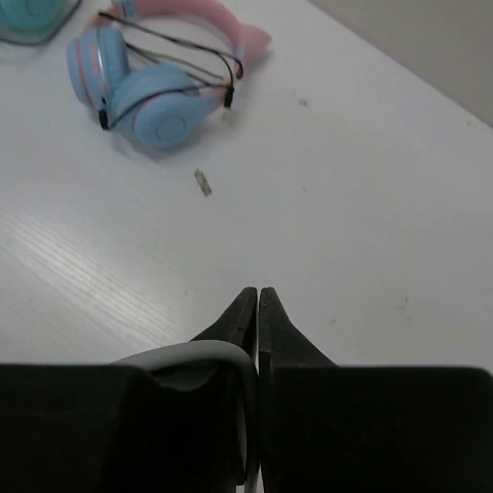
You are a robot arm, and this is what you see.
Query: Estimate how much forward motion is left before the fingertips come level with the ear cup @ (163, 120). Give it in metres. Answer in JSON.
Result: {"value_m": 0.264}
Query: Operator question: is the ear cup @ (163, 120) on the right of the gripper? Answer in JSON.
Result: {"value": false}
